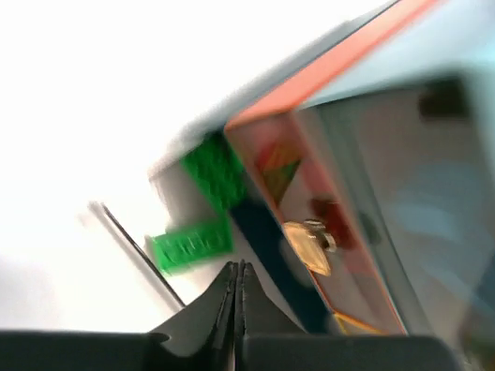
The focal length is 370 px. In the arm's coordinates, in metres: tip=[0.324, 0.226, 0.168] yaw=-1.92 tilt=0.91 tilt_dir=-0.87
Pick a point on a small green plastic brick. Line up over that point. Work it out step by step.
Small green plastic brick: pixel (180, 248)
Spot straight below the gripper: (134, 227)
Gap right in the picture: about 0.030 m
Gap up in the picture: about -0.016 m
Picture right, in the arm's axes = (cos(yaw), sin(yaw)) = (cos(-1.92), sin(-1.92)) = (-0.342, -0.940)
Picture up, in the arm's axes = (-sin(yaw), cos(yaw)) = (0.940, -0.342)
Move = gap right * picture right + gap up * picture up = 0.030 * (-0.342, -0.940) + (-0.016) * (0.940, -0.342) = (-0.025, -0.023) m
Target = tip + move = (0.324, 0.226) + (-0.025, -0.023) = (0.299, 0.203) m
Length of the move = sqrt((-0.025)^2 + (-0.023)^2) = 0.034 m
Lined up before moving (within 0.02 m)? 0.034 >= 0.02, so no
